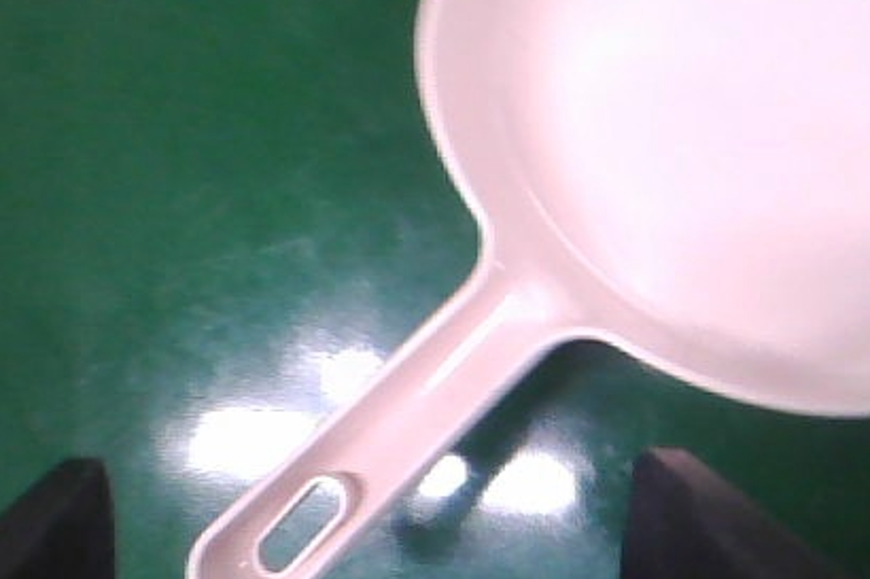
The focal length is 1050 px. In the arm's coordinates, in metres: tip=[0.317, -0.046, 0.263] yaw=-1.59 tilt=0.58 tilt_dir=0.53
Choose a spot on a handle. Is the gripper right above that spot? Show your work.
Handle: at (499, 321)
Where the gripper would land: (597, 432)
Gap right in the picture ~ -0.018 m
Gap up in the picture ~ 0.033 m
Picture right, in the arm's axes = (cos(yaw), sin(yaw)) = (cos(-1.59), sin(-1.59)) = (-0.019, -1.000)
Picture up, in the arm's axes = (-sin(yaw), cos(yaw)) = (1.000, -0.019)
Move = gap right * picture right + gap up * picture up = -0.018 * (-0.019, -1.000) + 0.033 * (1.000, -0.019) = (0.033, 0.017) m
Target = tip + move = (0.317, -0.046) + (0.033, 0.017) = (0.350, -0.029) m
Length of the move = sqrt(0.033**2 + 0.017**2) = 0.037 m
Lined up (within 0.02 m)? 0.037 >= 0.02, so no
